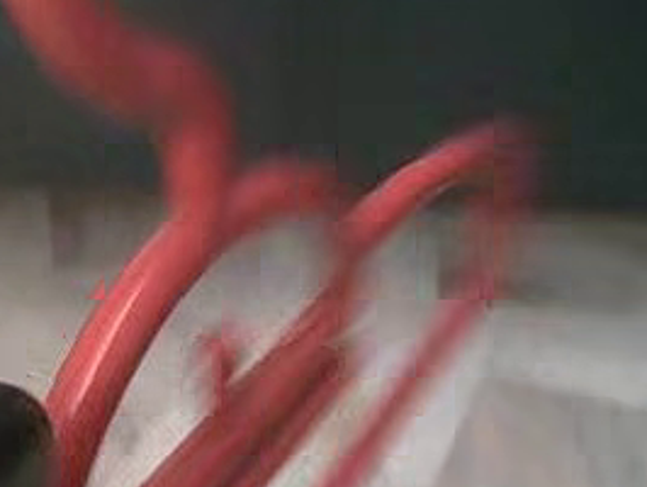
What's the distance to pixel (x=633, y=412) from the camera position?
Pixel (x=633, y=412) sits 109.5 centimeters from the camera.
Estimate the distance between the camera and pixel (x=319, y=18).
The scene depth at pixel (x=319, y=18) is 91.4 centimeters.
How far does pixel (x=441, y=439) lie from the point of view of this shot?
Seen from the camera, pixel (x=441, y=439) lies at a depth of 107.3 centimeters.
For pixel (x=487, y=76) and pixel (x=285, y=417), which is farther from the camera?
In terms of distance to the camera, between pixel (x=487, y=76) and pixel (x=285, y=417) the larger belongs to pixel (x=487, y=76).
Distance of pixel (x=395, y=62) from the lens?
The distance between the camera and pixel (x=395, y=62) comes out to 93.1 centimeters.
